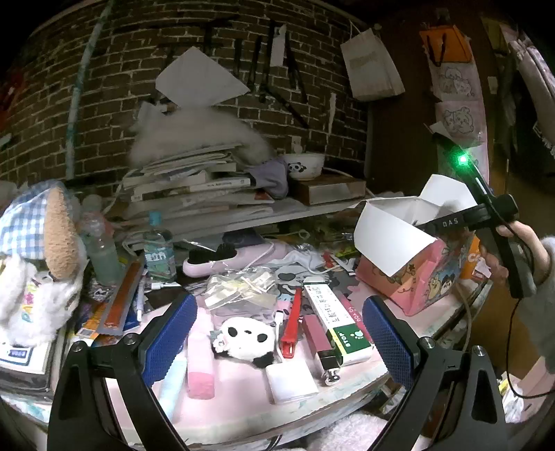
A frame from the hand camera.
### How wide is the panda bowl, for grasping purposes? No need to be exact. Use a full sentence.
Measured across, the panda bowl comes to 8 centimeters.

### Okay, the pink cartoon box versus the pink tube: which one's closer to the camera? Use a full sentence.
Looking at the pink cartoon box and the pink tube, what sits nearer the lens is the pink tube.

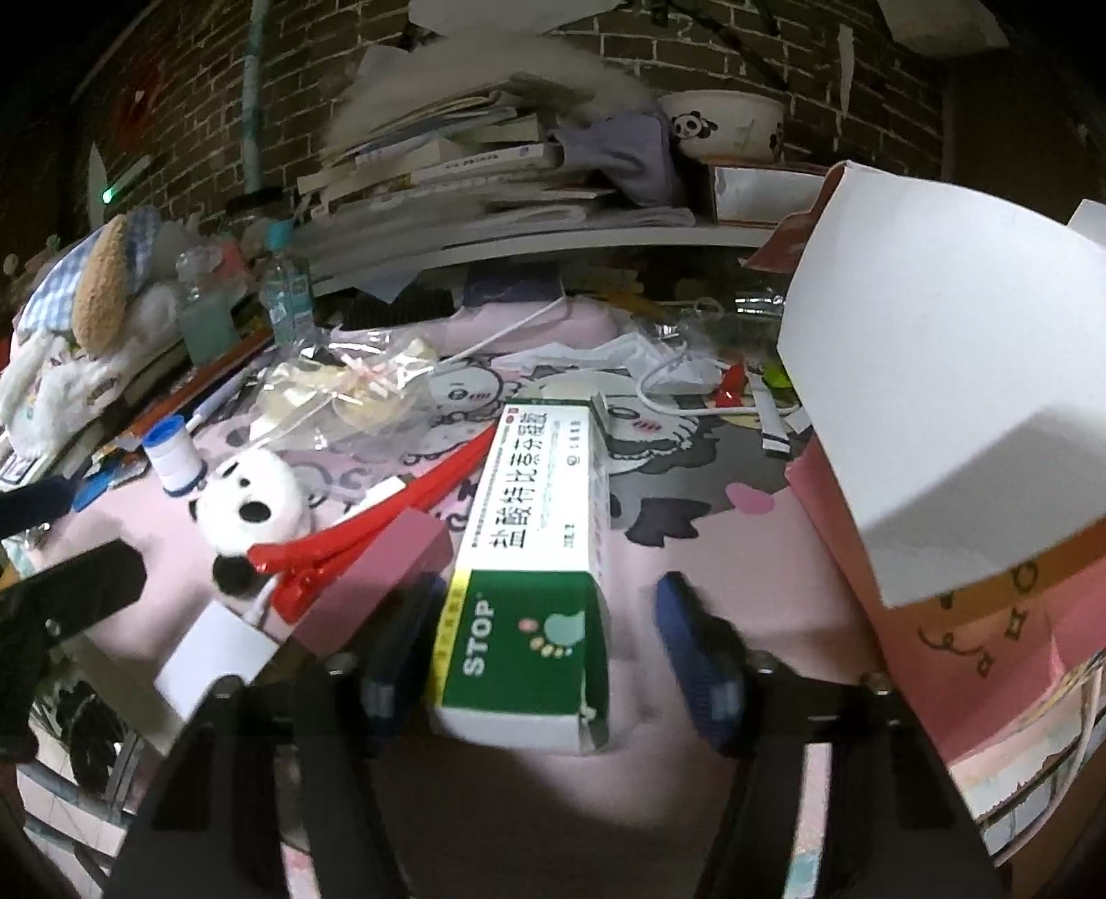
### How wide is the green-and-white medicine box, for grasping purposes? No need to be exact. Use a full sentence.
Measured across, the green-and-white medicine box comes to 4 centimeters.

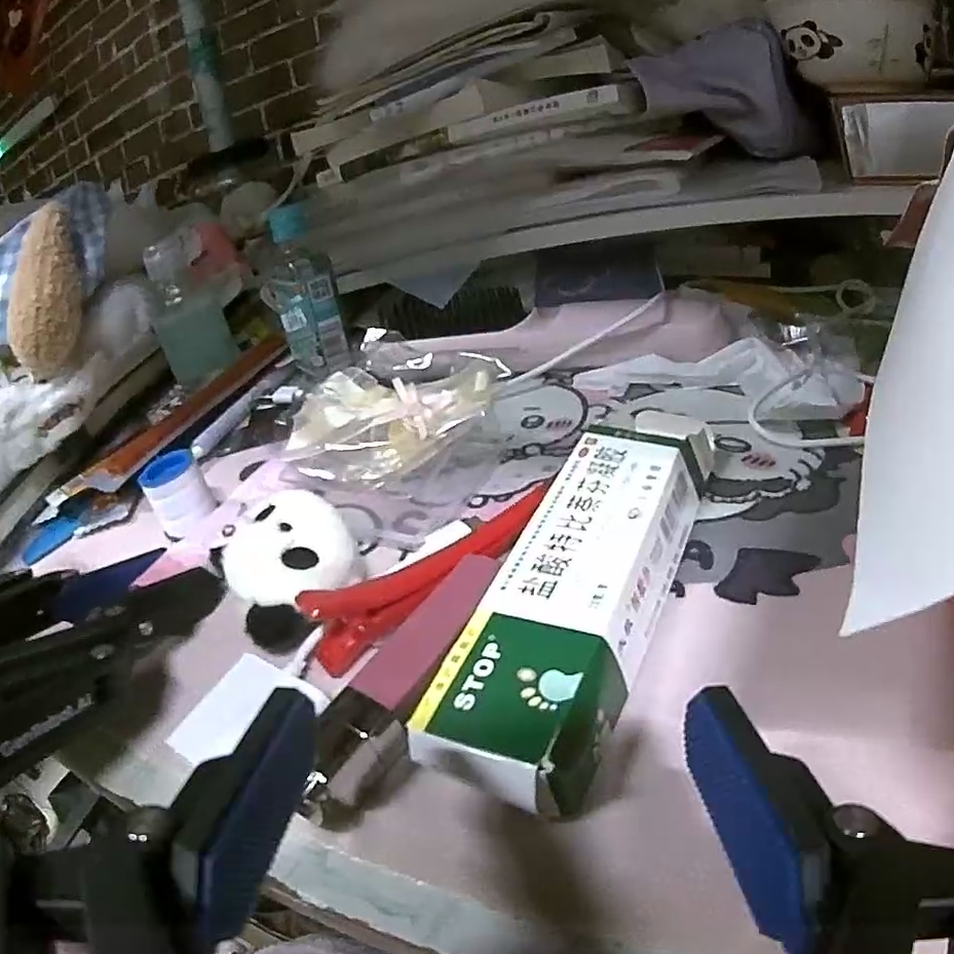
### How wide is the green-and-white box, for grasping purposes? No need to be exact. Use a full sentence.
Measured across, the green-and-white box comes to 5 centimeters.

